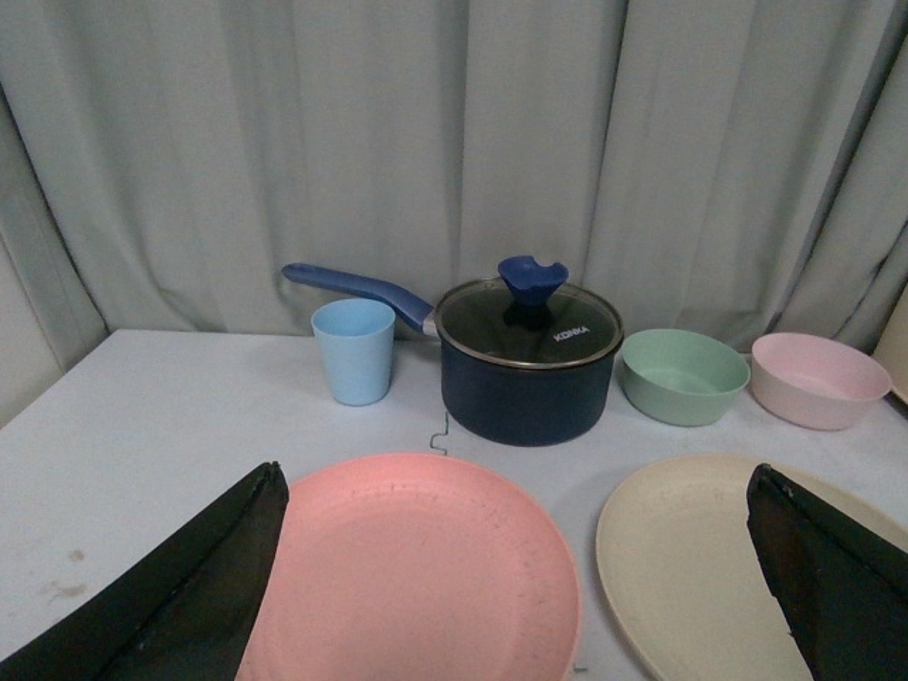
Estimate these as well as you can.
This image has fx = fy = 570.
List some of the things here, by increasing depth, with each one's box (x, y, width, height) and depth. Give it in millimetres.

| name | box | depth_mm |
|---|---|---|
| pink plate | [237, 454, 343, 227] | 389 |
| light blue cup | [311, 298, 85, 108] | 495 |
| gray curtain | [0, 0, 908, 350] | 528 |
| dark blue saucepan | [282, 255, 342, 190] | 545 |
| green bowl | [619, 329, 132, 97] | 602 |
| pink bowl | [751, 333, 140, 97] | 603 |

